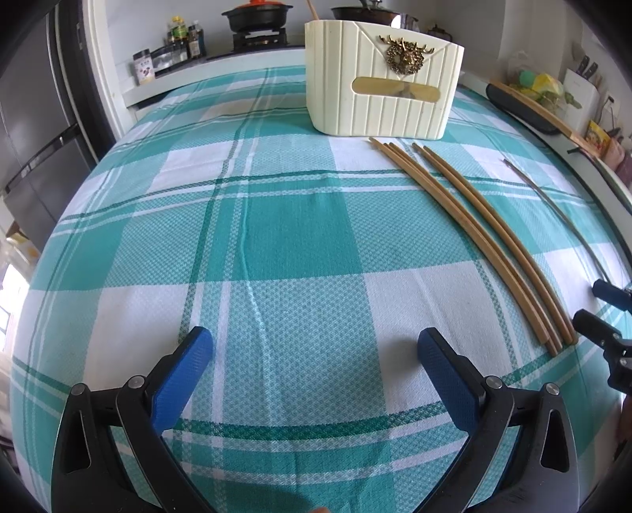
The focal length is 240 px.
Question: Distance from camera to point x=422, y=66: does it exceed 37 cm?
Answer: No

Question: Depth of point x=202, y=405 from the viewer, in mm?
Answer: 89

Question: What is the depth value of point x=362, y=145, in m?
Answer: 0.218

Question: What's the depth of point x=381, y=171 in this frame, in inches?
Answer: 7.5

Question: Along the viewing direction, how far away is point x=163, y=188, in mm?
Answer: 185

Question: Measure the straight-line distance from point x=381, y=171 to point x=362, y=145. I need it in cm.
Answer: 4.9

